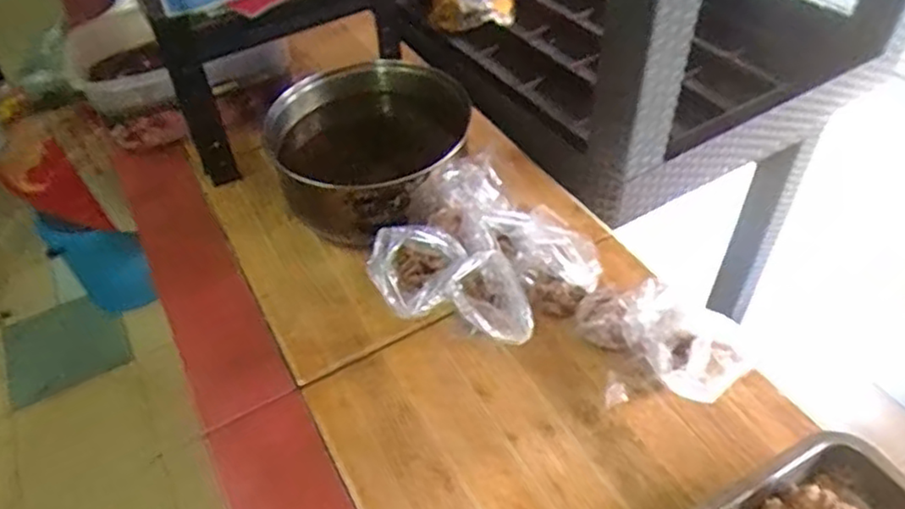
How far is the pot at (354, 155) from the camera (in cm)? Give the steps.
Edges: (262, 143), (466, 143)
Physical size ≈ 26.0 cm
Size in the image = 466 − 262 = 204 px
Focal length ≈ 670 px
Depth = focal length × physical size / size in the image = 670 × 26.0 / 204 = 85.4 cm
